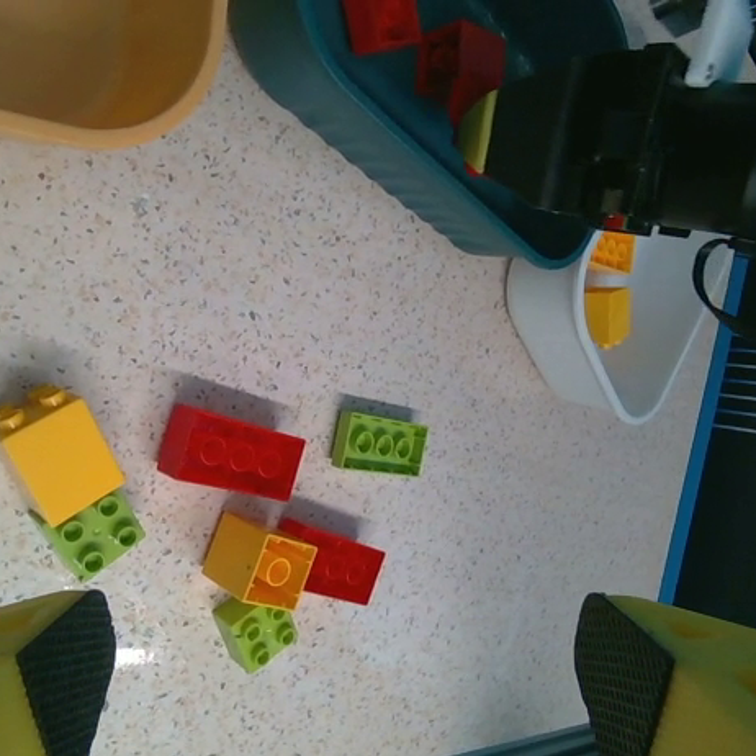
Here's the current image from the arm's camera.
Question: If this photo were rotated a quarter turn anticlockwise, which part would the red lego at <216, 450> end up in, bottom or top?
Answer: bottom

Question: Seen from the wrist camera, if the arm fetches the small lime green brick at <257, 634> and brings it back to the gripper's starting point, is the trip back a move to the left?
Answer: no

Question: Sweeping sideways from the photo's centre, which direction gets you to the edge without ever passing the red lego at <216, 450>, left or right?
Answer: right

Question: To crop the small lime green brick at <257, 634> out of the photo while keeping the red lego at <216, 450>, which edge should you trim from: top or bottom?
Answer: bottom

